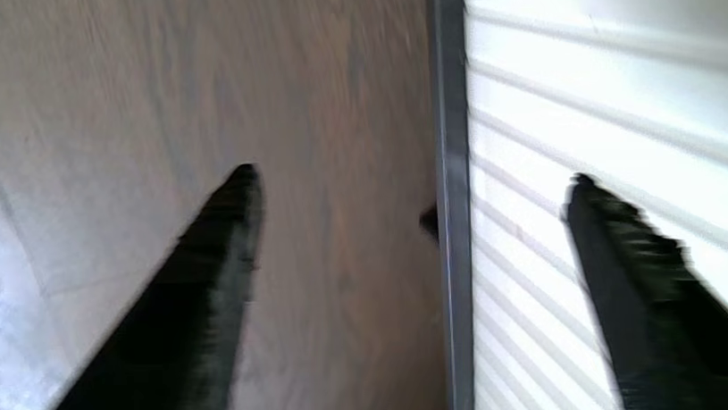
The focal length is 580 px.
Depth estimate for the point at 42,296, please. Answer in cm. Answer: Approximately 50.2 centimeters.
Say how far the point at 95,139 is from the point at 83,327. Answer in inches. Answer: About 7.0 inches.
